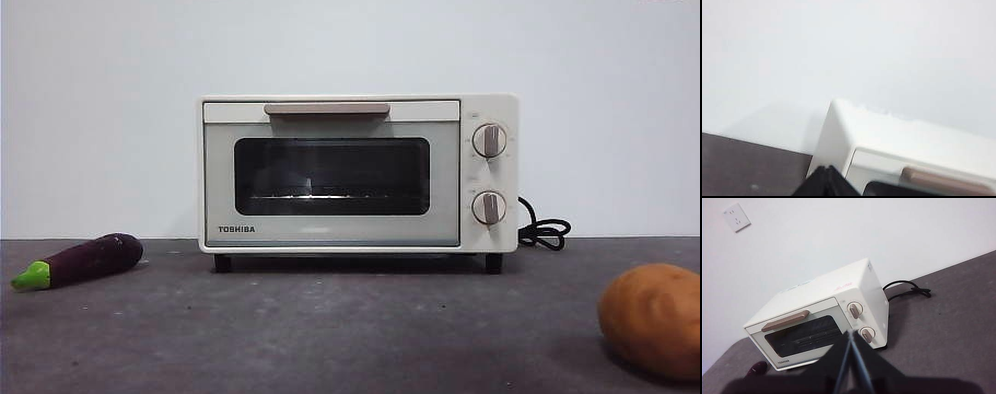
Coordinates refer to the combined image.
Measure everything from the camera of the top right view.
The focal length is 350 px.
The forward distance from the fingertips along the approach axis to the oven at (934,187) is 0.287 metres.
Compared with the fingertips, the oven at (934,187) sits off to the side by 0.143 metres to the right.
